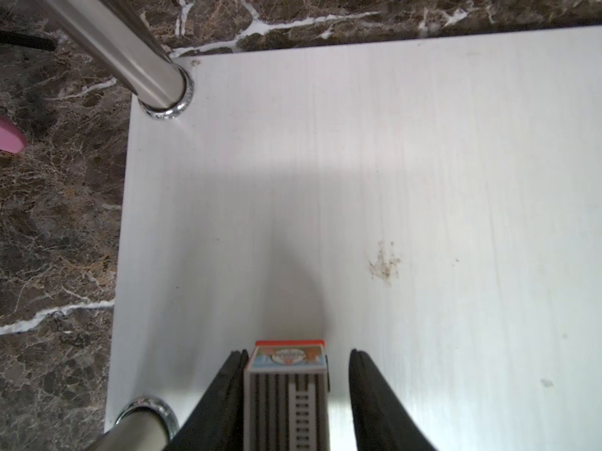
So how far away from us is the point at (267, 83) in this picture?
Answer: 0.134 m
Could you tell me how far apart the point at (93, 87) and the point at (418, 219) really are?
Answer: 0.276 m
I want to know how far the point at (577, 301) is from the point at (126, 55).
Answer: 0.215 m
